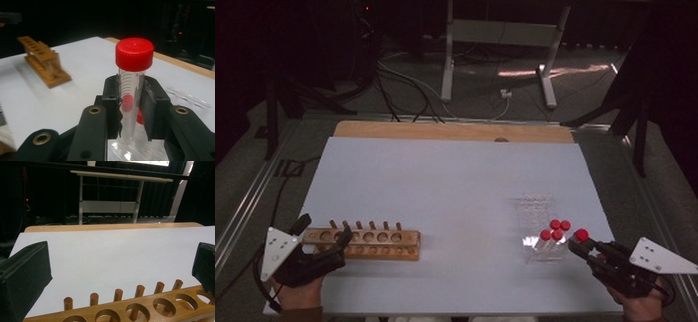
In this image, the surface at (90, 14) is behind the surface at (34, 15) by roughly 30cm.
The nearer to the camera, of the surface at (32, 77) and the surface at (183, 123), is the surface at (183, 123).
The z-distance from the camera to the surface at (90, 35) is 151cm.
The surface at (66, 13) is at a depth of 126cm.
